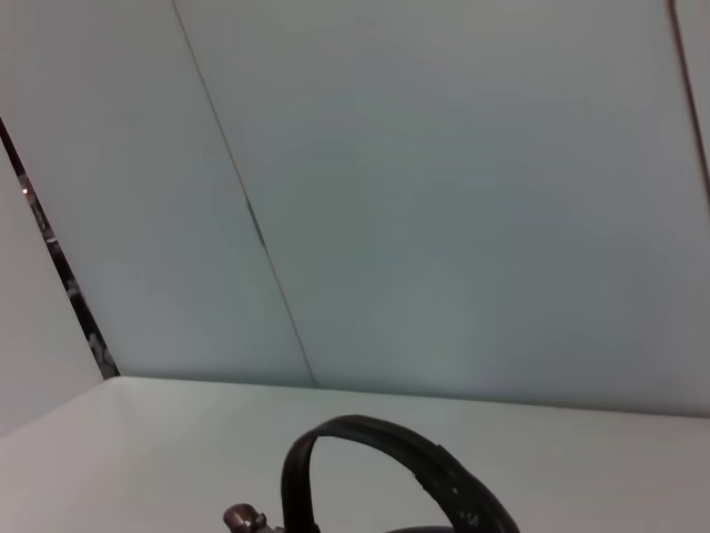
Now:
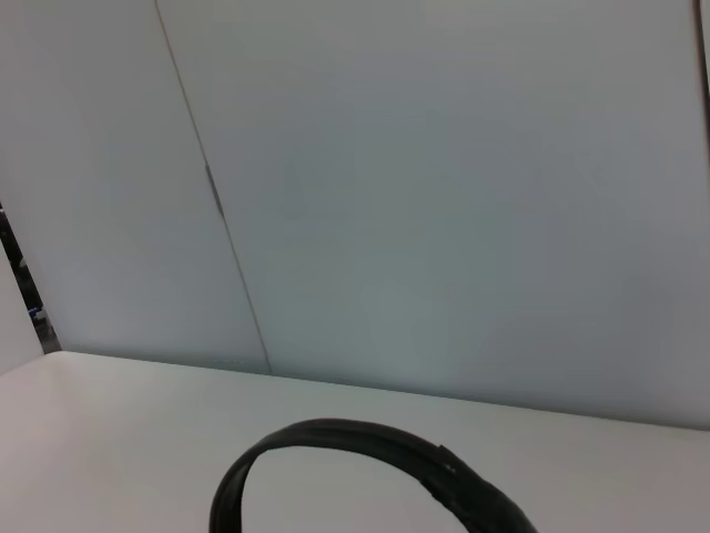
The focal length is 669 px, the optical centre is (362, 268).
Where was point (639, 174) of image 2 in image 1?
[636, 189]
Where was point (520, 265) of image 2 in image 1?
[536, 276]
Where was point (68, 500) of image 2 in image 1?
[138, 508]
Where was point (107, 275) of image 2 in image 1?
[158, 303]
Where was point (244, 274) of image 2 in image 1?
[284, 296]
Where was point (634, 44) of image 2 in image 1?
[621, 75]
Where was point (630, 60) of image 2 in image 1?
[620, 89]
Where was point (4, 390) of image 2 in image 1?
[70, 413]
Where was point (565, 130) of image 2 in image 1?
[566, 153]
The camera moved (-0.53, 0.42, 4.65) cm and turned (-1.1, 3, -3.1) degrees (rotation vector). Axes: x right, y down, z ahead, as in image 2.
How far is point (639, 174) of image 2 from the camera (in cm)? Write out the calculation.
Match in image 1: (636, 189)
Lens distortion: small
With the camera's turn undone = (636, 189) rotated by (1.1, -3, 3.1) degrees = (601, 191)
Disparity in x = 601 - 639 = -38 px
Pixels from centre = 601 - 362 = 239 px
Depth = (focal length × move right - pixels from centre × move ahead) / disparity = (669 × (-0.53) - 239 × 4.65) / (-38) = (-354.57 - 1111.35) / (-38) = -1465.92 / (-38) = 38.6 cm
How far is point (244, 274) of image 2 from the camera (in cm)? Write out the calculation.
Match in image 1: (284, 296)
Lens distortion: small
With the camera's turn undone = (284, 296) rotated by (1.1, -3, 3.1) degrees = (247, 278)
Disparity in y = 278 - 274 = 4 px, too small to triangulate
Depth by eye ≈ 61.6 cm
